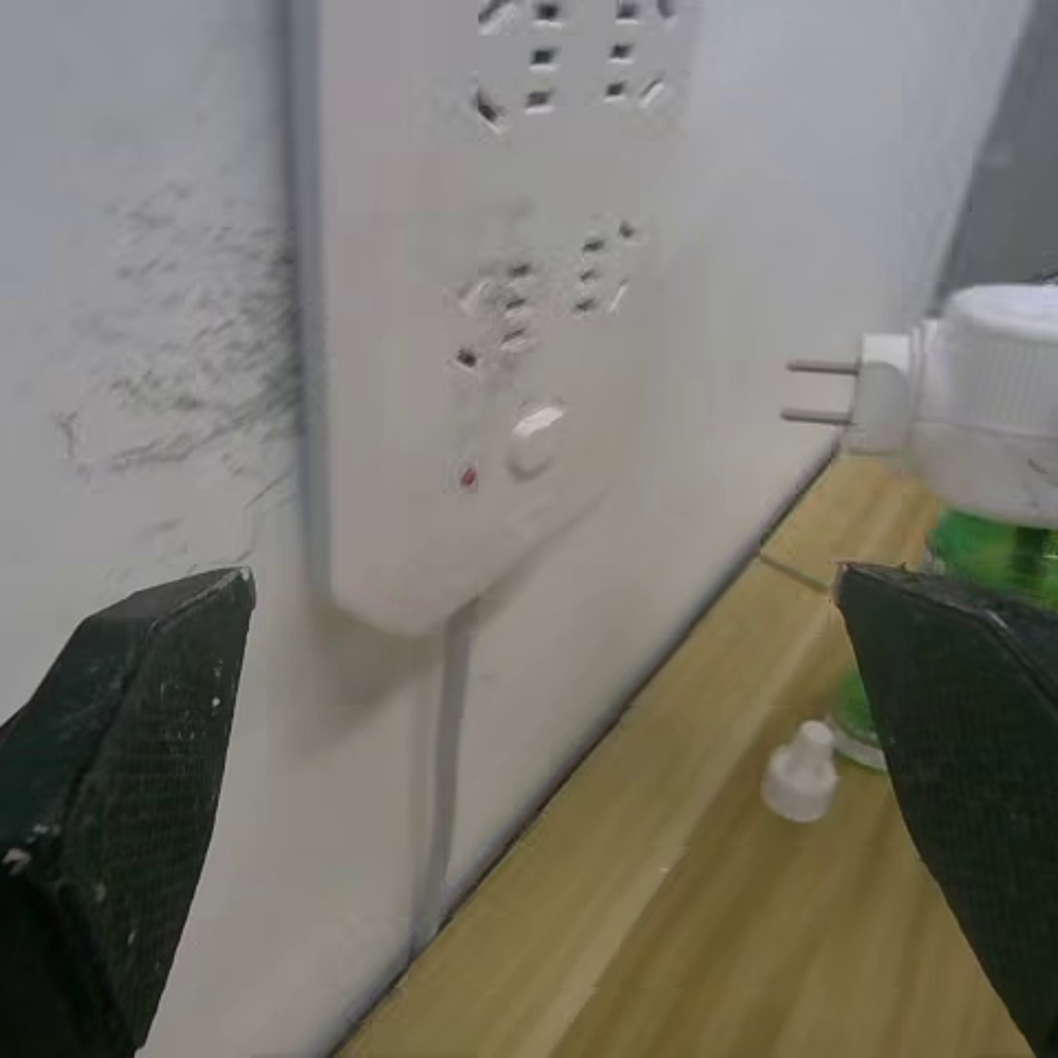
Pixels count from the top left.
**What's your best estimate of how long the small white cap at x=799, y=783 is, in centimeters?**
Approximately 4.0 centimeters

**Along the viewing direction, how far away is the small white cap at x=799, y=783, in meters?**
Approximately 0.351 meters

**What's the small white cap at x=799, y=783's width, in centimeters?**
Approximately 2.6 centimeters

